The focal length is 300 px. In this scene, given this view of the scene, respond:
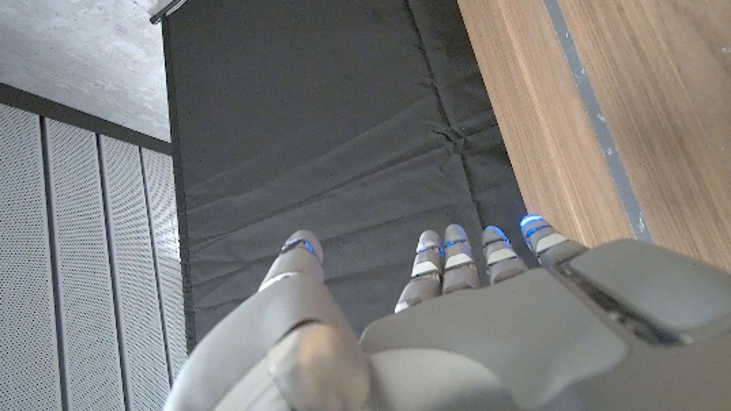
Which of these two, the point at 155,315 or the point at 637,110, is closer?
the point at 637,110

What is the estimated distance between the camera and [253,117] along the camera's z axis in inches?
32.66

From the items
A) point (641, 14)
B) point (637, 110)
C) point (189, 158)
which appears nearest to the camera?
point (641, 14)

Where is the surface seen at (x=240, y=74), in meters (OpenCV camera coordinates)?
(-0.348, -0.336, 0.866)

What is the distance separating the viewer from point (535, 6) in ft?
0.861

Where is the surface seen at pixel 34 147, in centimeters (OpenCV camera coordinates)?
(-131.5, -21.0, 126.4)

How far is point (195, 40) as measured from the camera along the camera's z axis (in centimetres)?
95.9

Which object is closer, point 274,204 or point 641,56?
point 641,56

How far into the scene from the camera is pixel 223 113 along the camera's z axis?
875mm

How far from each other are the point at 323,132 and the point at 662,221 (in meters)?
0.647

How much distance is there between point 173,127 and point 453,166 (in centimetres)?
84.8

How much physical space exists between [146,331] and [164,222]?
1.692 feet

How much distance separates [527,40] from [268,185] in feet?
2.111

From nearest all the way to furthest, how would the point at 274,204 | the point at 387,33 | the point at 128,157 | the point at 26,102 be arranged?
1. the point at 387,33
2. the point at 274,204
3. the point at 26,102
4. the point at 128,157

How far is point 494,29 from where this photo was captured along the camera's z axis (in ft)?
1.259

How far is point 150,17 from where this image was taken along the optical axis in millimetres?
1053

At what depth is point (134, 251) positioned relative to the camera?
1455 millimetres

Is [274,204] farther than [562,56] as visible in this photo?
Yes

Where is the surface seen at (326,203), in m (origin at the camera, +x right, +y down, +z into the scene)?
(-0.092, -0.004, 0.716)

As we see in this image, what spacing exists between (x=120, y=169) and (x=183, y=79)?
87.7 centimetres

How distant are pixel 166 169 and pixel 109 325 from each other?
81.4 cm

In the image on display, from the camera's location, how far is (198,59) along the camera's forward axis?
94.4cm

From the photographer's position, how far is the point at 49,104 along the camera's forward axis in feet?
4.481
